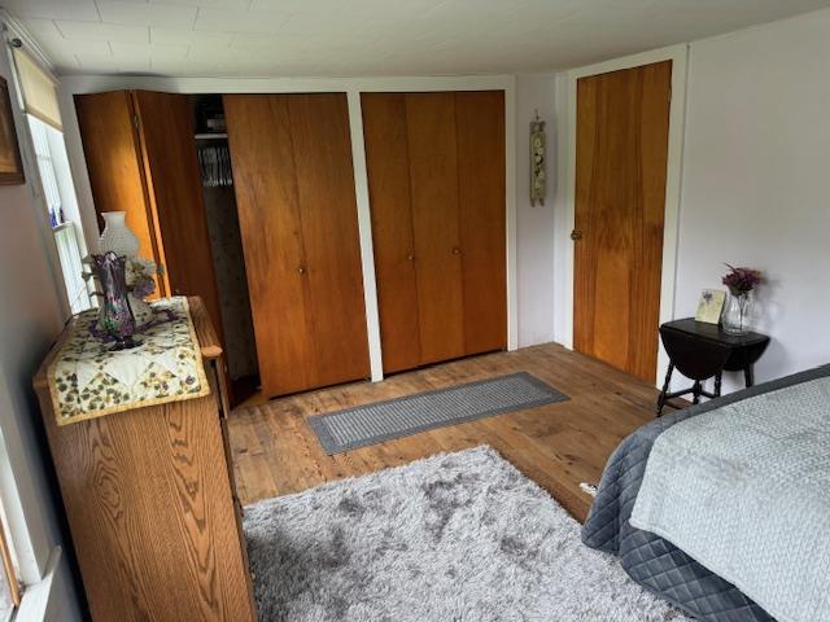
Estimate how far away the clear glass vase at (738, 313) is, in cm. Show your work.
Opposite edges: (732, 292), (732, 333)
Real size ~ 21.3 cm
Apparent size = 333 - 292 = 41 px
Focal length ~ 560 px
Distance from the camera = focal length * real size / apparent size = 560 * 21.3 / 41 = 290.9 cm
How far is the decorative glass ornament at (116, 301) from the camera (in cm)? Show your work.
Opposite edges: (102, 253), (120, 350)
Real size ~ 28.0 cm
Apparent size = sqrt((120 - 102)**2 + (350 - 253)**2) = 99 px
Distance from the camera = focal length * real size / apparent size = 560 * 28.0 / 99 = 158.4 cm
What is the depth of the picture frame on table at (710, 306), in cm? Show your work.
Opposite edges: (714, 289), (706, 323)
Real size ~ 19.2 cm
Apparent size = sqrt((714 - 706)**2 + (323 - 289)**2) = 35 px
Distance from the camera = focal length * real size / apparent size = 560 * 19.2 / 35 = 307.2 cm
